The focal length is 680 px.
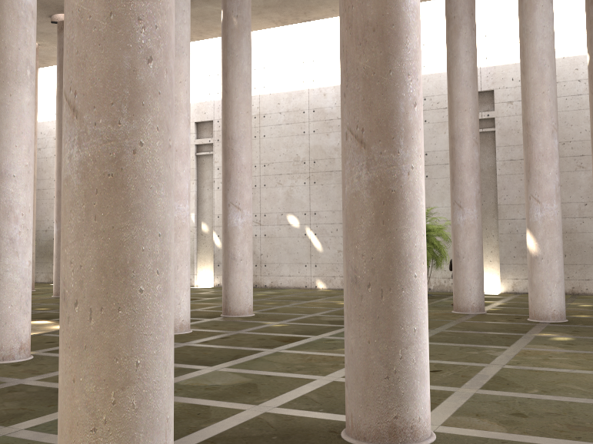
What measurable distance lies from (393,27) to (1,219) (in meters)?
7.46

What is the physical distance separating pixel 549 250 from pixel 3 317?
1151cm

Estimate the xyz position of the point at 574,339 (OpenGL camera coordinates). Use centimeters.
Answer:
(518, -218, -1286)

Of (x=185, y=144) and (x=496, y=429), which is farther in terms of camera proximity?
(x=185, y=144)

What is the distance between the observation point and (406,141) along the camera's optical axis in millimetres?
6309

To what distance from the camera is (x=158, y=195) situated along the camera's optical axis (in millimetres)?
4767

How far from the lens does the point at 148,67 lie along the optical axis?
4725mm

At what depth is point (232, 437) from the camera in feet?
21.5

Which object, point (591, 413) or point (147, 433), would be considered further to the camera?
point (591, 413)

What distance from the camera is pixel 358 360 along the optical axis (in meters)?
6.33

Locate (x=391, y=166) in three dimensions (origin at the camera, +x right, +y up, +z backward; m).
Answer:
(0.87, 0.51, -6.26)

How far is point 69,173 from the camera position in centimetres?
469

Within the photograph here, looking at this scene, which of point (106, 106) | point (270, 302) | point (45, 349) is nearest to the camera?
point (106, 106)

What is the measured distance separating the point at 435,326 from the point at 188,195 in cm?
608

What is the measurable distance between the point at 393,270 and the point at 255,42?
81.3 feet

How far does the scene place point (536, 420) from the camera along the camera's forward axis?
705 centimetres

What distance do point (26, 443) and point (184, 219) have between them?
8.21 metres

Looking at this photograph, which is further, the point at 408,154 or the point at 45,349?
the point at 45,349

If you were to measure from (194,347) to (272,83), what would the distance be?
1843cm

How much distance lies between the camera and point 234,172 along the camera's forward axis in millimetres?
17538

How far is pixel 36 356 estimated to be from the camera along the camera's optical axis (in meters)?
11.4

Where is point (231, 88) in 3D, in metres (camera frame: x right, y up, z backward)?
(-1.68, 3.48, -17.63)

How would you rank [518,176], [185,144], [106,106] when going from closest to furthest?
[106,106] < [185,144] < [518,176]
